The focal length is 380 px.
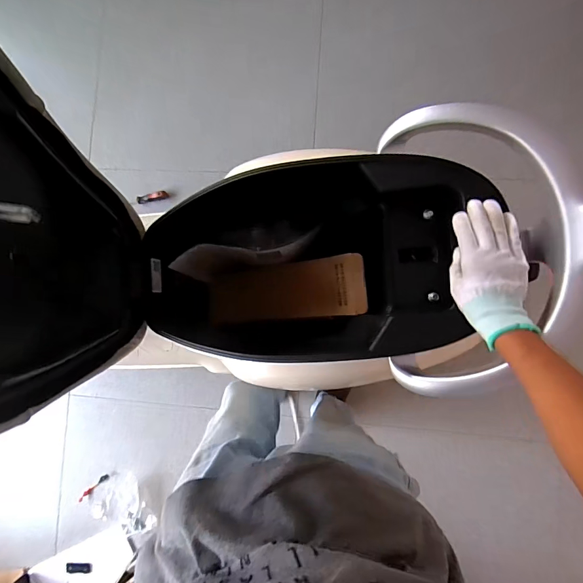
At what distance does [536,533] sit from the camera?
0.98 metres

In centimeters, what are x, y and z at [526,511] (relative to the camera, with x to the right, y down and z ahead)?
(62.4, 58.4, 100.0)

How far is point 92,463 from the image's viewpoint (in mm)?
1341

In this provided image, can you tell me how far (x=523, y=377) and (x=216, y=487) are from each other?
1.071 feet

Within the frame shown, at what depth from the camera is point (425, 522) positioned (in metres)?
0.36

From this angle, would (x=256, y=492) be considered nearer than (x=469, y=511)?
Yes

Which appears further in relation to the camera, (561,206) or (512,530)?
(512,530)

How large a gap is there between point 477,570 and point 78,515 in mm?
1304

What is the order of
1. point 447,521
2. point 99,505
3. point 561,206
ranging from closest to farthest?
point 561,206
point 447,521
point 99,505

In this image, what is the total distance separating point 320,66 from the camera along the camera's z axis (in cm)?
141.2

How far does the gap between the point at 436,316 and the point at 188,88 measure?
1283mm

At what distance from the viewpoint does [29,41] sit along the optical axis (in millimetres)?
1152

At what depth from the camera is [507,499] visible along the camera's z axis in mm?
1033

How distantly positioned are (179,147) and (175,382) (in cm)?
90.5

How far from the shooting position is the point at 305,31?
1347 millimetres

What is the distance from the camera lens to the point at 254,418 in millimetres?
645

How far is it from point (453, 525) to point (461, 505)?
66 mm

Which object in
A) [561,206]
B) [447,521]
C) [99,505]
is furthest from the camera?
[99,505]

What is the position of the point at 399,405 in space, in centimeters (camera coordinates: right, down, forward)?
(34.3, 36.1, 120.1)

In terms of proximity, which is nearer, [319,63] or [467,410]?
[467,410]

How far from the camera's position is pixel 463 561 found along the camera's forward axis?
1091 millimetres

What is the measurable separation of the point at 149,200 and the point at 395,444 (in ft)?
3.82

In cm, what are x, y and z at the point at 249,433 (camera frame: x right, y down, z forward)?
(-6.5, 22.3, 59.1)
